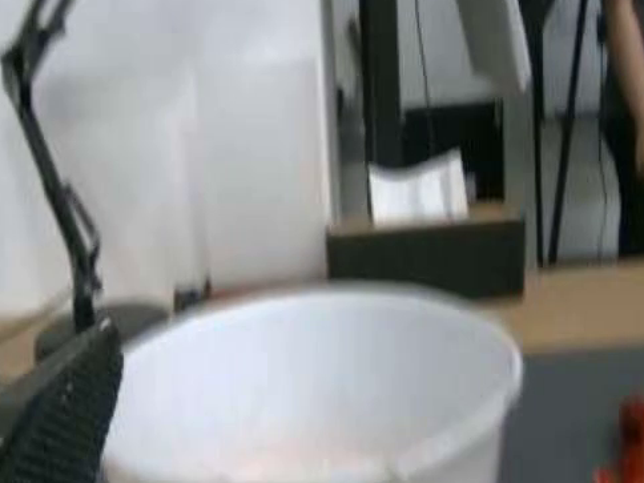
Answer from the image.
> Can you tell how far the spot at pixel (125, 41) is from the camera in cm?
83.9 cm
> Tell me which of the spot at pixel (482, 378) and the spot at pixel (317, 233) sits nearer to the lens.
the spot at pixel (482, 378)
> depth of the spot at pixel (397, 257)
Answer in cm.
75.9 cm
